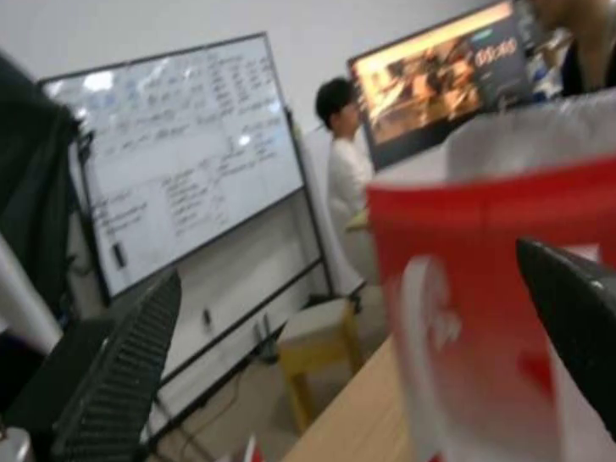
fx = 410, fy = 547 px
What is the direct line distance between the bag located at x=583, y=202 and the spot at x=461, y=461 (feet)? 0.6 feet
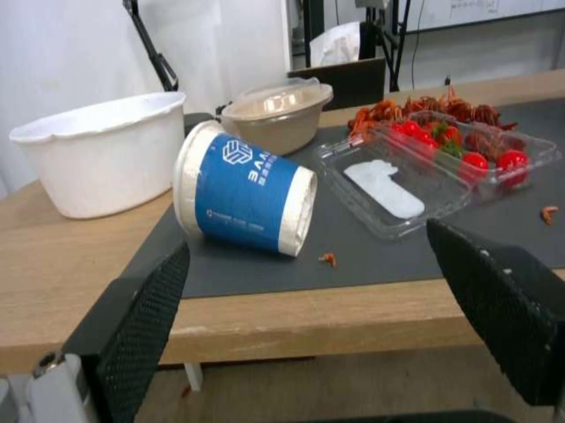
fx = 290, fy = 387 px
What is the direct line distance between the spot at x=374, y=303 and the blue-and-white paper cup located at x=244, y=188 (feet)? 0.4 feet
